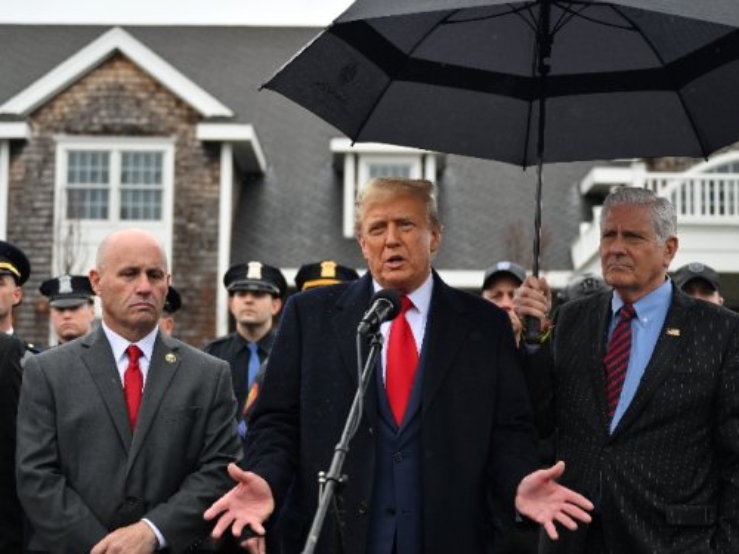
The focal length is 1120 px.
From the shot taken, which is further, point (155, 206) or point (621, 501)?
point (155, 206)

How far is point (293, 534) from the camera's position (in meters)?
4.09

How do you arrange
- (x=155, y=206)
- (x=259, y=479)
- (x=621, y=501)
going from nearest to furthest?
(x=259, y=479) < (x=621, y=501) < (x=155, y=206)

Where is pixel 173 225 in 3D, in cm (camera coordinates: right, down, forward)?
(-348, -92, 1984)

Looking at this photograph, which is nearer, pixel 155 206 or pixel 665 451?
pixel 665 451

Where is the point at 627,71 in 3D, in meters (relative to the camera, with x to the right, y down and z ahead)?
(1.13, -0.90, 4.96)

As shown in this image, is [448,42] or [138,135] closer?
[448,42]

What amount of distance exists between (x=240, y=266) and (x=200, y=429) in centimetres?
469

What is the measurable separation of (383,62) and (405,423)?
1683mm

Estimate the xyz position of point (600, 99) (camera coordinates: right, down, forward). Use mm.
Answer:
(1032, -792, 5035)

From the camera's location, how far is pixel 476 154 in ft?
16.7

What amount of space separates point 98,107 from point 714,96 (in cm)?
1665

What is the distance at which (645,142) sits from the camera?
5048 millimetres

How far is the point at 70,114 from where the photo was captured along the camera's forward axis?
20.0 meters

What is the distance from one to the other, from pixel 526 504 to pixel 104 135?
17.3 metres

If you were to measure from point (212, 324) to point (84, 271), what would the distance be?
238 cm

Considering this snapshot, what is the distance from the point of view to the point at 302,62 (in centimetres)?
465

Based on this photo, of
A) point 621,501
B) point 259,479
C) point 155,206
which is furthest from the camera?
point 155,206

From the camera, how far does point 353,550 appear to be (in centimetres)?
389

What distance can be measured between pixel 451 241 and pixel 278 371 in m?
16.7

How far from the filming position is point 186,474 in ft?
15.1

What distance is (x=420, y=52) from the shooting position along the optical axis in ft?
16.2

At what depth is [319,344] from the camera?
4.20 m
